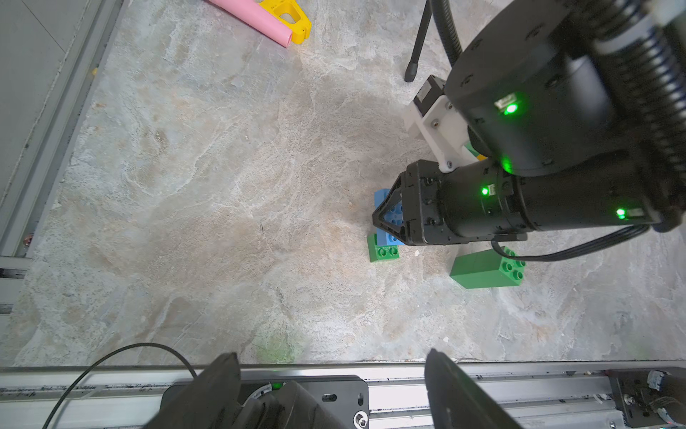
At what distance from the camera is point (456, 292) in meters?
0.327

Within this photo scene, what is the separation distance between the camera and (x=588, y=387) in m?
0.351

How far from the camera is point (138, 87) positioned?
0.278 m

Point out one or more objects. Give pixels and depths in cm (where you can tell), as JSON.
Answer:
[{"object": "blue brick", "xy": [380, 196]}, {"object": "small green brick", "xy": [382, 253], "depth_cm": 29.5}]

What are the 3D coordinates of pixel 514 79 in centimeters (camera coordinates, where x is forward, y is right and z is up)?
(11.4, 8.7, 6.5)

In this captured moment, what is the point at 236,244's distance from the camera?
10.42 inches

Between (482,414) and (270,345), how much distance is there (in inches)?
8.94

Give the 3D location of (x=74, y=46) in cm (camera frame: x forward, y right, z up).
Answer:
(28.3, -30.5, 20.0)

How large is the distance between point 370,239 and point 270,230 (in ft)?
0.408

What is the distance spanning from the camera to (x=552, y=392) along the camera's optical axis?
13.04 inches

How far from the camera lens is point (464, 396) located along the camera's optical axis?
0.067 metres

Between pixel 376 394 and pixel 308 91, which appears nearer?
pixel 376 394

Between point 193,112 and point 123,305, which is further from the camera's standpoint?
point 193,112

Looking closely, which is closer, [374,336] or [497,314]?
[374,336]

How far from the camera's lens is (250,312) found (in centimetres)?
25.2

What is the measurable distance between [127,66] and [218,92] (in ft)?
0.328

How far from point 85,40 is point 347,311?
0.435 m

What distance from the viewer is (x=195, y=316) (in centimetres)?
23.8
